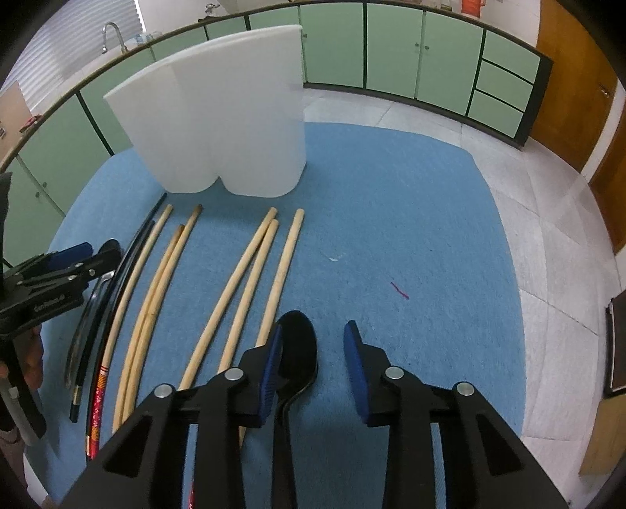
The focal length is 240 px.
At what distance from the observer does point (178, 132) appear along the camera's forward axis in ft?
0.429

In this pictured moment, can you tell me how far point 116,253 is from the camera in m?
0.161

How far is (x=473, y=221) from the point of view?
0.514 ft

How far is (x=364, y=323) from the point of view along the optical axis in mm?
128

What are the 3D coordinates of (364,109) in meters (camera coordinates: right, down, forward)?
(0.315, -0.970, 1.235)

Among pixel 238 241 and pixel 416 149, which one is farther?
pixel 416 149

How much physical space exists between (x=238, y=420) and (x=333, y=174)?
18.2 cm

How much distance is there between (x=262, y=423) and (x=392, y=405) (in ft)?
0.134

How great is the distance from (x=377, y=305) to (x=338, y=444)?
0.080m

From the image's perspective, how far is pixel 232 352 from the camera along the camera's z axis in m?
0.123

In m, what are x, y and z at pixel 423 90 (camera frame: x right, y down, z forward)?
(0.715, -1.148, 1.134)

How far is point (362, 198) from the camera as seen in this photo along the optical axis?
17.3 cm

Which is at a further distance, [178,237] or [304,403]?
[178,237]

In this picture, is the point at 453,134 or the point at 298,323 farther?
the point at 453,134

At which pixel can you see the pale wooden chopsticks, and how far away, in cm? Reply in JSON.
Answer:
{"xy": [252, 286], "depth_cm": 14.1}

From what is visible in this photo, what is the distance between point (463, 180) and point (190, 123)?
0.228 metres

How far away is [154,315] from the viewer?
0.135 m

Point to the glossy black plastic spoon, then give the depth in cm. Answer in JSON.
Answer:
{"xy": [299, 349], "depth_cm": 11.3}

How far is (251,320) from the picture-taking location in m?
0.133
